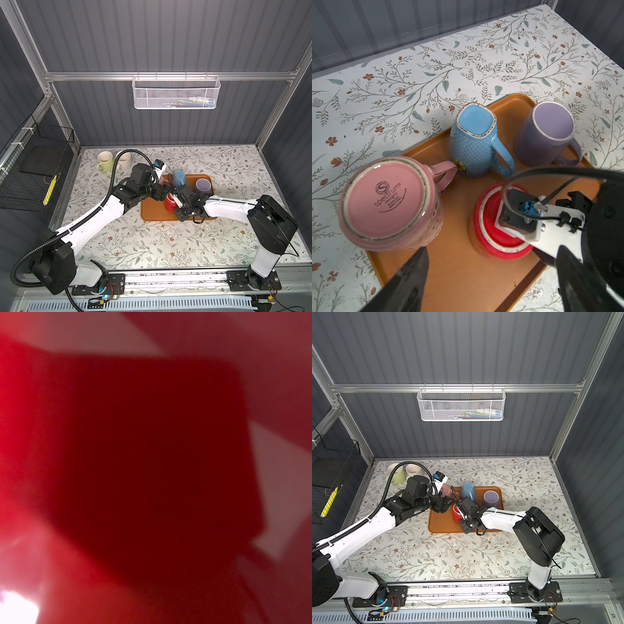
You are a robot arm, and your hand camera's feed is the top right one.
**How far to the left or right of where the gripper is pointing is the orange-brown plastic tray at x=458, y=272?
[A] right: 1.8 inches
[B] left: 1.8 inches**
B

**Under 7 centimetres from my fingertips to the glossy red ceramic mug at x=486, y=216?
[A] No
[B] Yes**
A

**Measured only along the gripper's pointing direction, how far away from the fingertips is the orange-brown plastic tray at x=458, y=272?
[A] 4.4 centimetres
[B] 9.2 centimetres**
B

